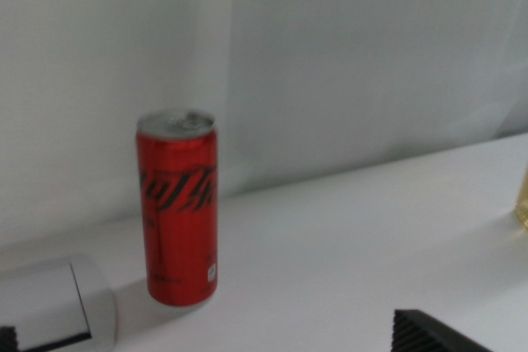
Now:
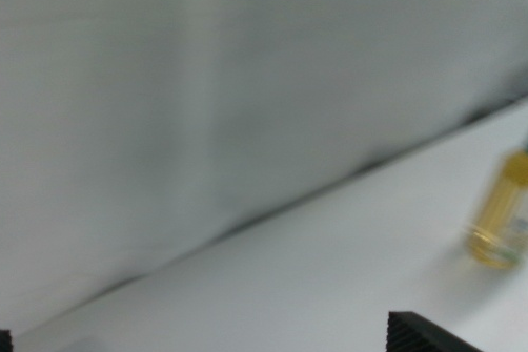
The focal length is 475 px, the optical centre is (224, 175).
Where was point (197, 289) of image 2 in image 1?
hidden
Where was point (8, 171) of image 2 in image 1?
out of view
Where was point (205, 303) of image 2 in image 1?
hidden
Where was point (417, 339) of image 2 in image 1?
on the gripper
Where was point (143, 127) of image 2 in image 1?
out of view
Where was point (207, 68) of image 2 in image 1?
out of view
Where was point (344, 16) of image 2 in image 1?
out of view
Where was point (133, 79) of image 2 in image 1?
out of view
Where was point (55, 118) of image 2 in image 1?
out of view
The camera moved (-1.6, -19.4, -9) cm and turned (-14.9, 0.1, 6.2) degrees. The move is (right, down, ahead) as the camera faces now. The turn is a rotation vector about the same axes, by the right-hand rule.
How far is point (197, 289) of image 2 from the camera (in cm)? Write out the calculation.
In image 1: hidden, so can't triangulate
Depth by eye: about 52.9 cm
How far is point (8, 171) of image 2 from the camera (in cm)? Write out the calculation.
In image 1: out of view, so can't triangulate
Depth by eye: about 36.2 cm
